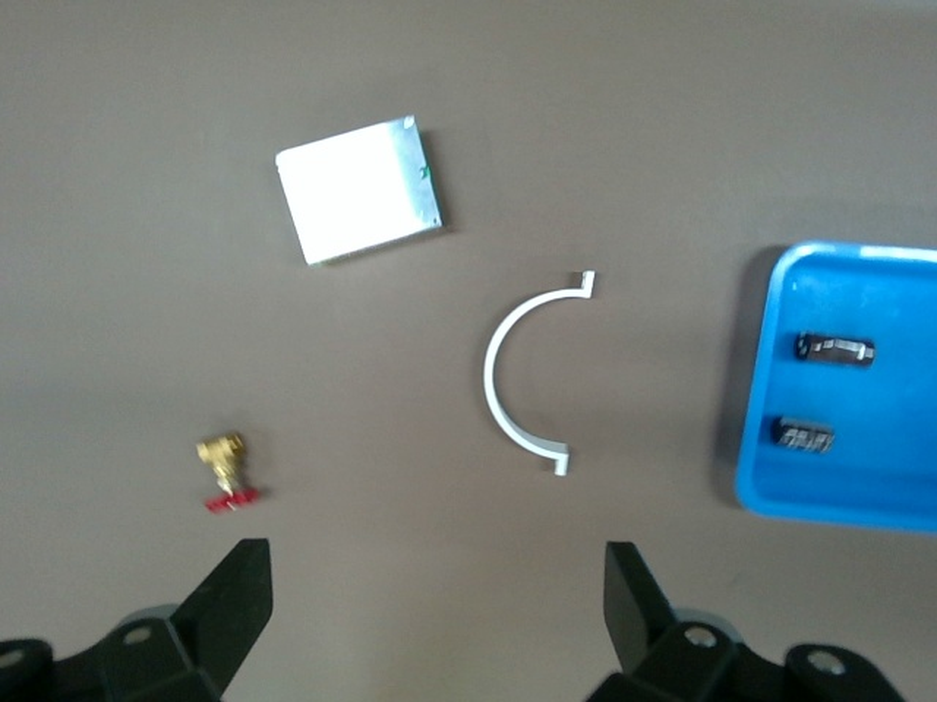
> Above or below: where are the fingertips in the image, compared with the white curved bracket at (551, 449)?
below
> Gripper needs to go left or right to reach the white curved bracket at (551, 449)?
right
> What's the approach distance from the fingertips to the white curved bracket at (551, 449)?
~386 mm
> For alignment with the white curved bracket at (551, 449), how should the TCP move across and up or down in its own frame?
right 86 mm and down 62 mm
